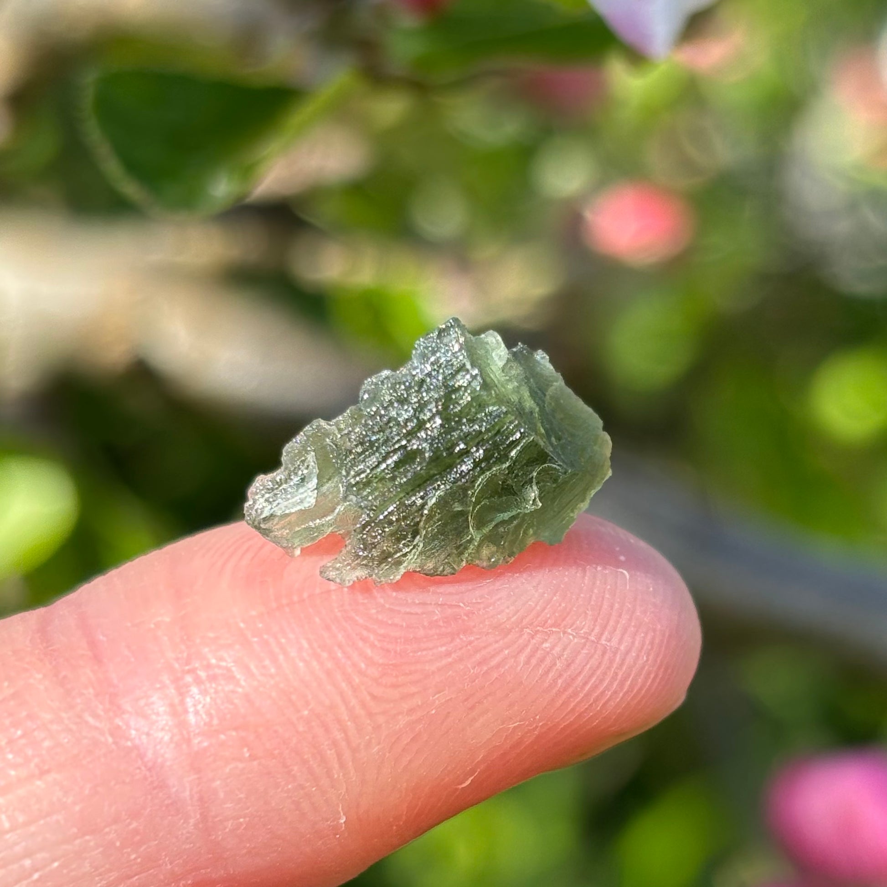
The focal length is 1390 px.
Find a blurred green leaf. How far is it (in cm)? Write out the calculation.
Position in the image: (193, 135)
Endpoints: (89, 140), (352, 84)
Size in the image = sqrt((352 - 89)^2 + (140 - 84)^2) = 269 px
True size: about 3.0 cm
Depth = focal length * true size / size in the image = 1390 * 3.0 / 269 = 15.5 cm
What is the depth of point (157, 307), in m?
0.20
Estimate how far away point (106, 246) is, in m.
0.21
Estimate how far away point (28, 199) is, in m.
0.22
